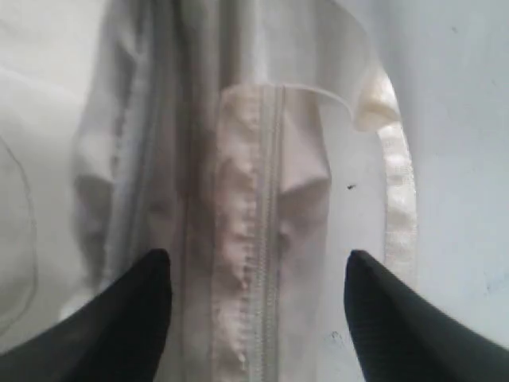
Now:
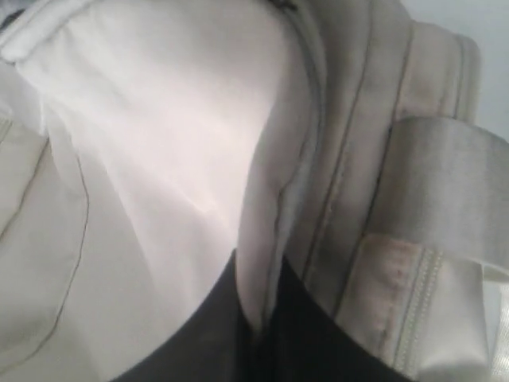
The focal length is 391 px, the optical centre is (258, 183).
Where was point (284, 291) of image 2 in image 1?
on the gripper
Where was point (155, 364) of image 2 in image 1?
on the gripper
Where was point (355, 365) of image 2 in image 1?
on the gripper
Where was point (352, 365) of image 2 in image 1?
on the gripper
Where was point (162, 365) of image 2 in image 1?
on the gripper
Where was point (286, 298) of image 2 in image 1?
on the gripper
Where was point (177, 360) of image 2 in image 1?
on the gripper
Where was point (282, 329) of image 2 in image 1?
on the gripper
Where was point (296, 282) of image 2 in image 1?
on the gripper
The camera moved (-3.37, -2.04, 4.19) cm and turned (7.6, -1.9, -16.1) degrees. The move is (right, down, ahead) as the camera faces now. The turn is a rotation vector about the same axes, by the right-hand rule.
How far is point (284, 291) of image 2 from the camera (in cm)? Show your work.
In image 1: it moves with the camera, so can't triangulate
Depth ≈ 9.1 cm
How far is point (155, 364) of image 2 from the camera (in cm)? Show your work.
In image 1: it moves with the camera, so can't triangulate
Depth ≈ 6.3 cm
